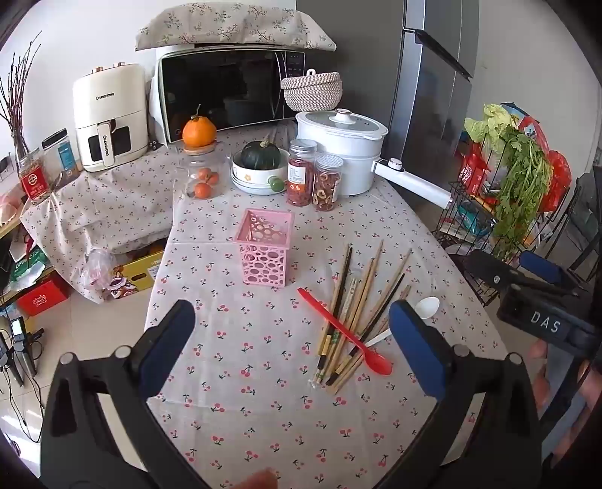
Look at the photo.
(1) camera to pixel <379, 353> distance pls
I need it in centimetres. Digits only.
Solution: 28.2
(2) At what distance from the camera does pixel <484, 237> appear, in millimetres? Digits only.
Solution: 450
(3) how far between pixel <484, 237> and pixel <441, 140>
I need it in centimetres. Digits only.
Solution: 62.9
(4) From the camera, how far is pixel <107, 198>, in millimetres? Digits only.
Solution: 500
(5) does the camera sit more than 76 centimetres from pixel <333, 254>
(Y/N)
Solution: N
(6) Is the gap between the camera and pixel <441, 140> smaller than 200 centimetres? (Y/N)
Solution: Y
